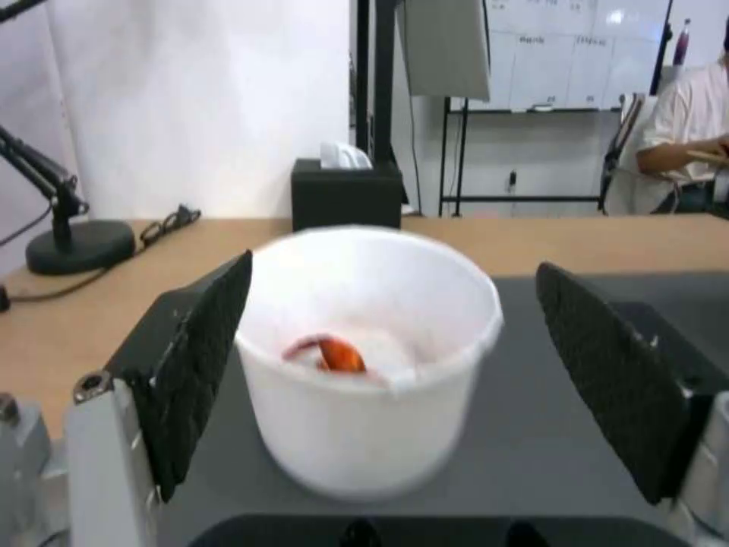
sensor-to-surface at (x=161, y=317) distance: 3.6 inches
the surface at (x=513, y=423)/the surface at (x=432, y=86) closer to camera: the surface at (x=513, y=423)
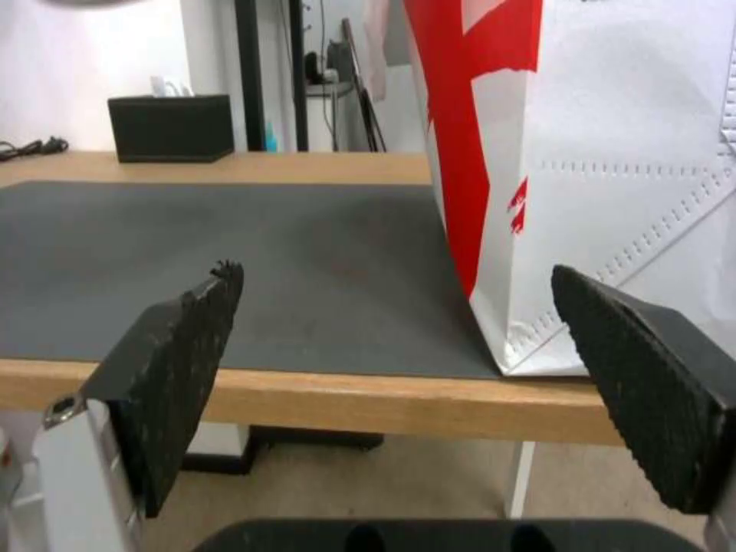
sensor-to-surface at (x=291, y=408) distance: 10.5 inches
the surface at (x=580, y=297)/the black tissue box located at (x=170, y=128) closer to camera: the surface at (x=580, y=297)
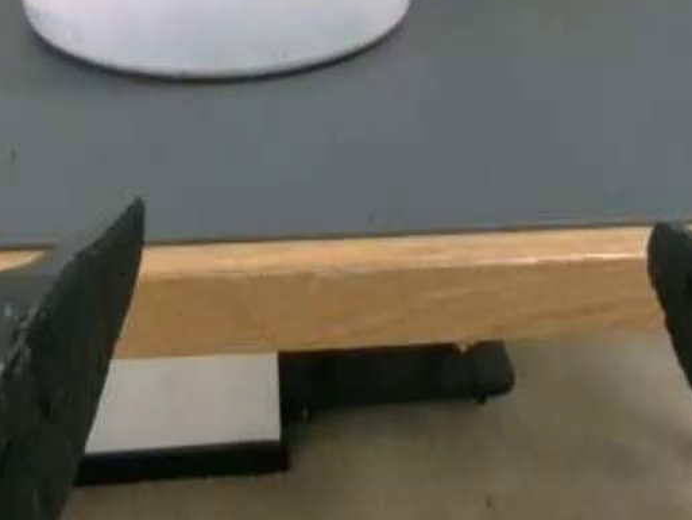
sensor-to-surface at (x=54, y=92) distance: 10.5 inches
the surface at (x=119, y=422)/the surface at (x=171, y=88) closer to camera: the surface at (x=171, y=88)
